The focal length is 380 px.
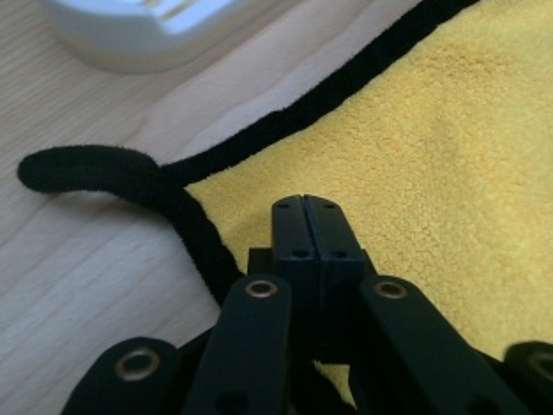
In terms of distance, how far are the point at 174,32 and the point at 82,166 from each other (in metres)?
0.051

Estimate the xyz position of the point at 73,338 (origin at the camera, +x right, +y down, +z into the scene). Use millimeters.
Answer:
(-54, 35, 100)

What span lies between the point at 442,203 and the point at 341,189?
33 mm

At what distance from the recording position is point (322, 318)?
79 millimetres

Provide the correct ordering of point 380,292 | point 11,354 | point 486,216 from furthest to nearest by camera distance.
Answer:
point 486,216 → point 11,354 → point 380,292

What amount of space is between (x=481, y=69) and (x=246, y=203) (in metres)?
0.109

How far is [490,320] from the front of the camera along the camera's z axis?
11.3cm

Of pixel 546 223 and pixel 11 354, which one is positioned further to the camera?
pixel 546 223

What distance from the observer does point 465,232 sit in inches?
4.81

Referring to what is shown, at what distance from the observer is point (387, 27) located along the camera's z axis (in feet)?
0.495

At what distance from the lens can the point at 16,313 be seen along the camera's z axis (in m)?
0.101

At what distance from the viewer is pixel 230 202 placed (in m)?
0.108

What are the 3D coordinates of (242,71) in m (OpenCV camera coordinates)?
(-0.012, -0.049, 0.137)

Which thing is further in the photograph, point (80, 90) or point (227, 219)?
point (80, 90)

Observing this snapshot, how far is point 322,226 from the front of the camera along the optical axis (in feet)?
0.287

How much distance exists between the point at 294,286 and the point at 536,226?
0.094 m

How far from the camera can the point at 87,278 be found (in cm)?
10.6
